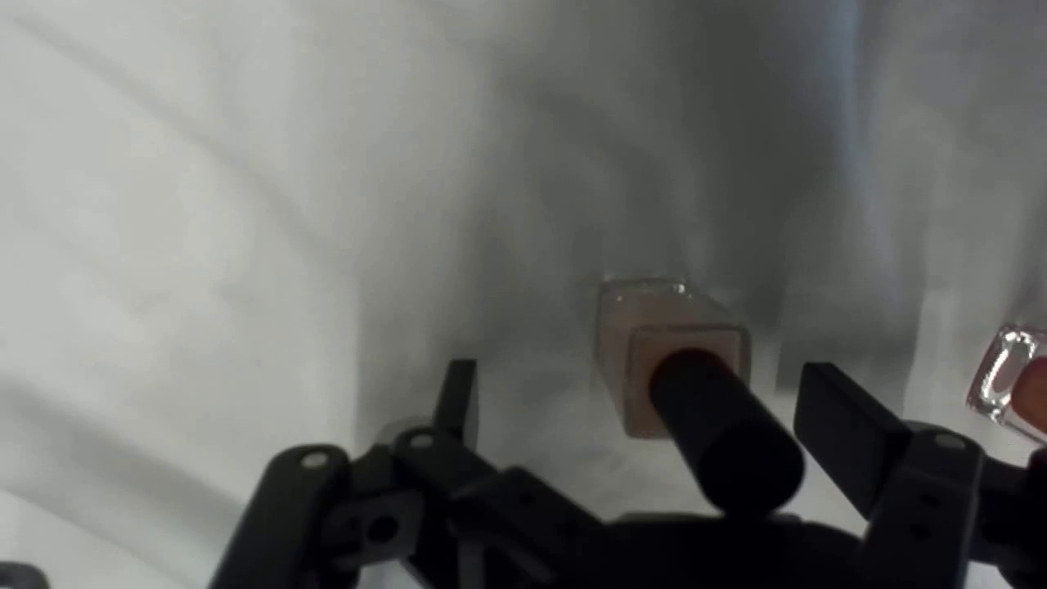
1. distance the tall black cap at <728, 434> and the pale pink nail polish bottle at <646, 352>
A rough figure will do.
3 centimetres.
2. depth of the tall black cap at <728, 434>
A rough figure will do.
9 centimetres.
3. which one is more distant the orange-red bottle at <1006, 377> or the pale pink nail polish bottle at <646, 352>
The orange-red bottle.
